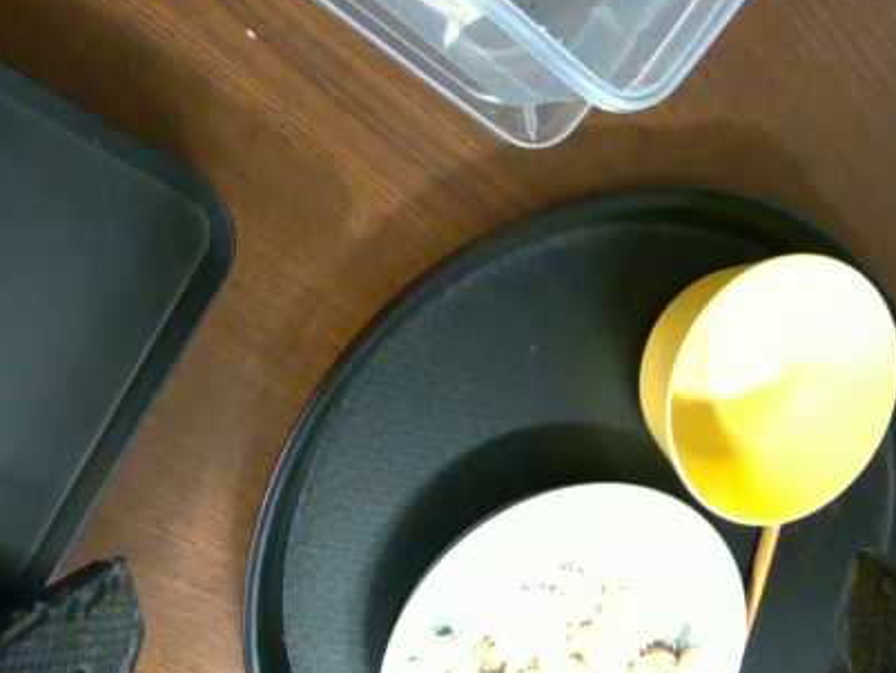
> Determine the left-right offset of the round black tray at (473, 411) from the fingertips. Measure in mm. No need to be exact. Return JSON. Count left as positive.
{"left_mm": 10}
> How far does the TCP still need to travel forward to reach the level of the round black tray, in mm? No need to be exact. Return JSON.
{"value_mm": 202}
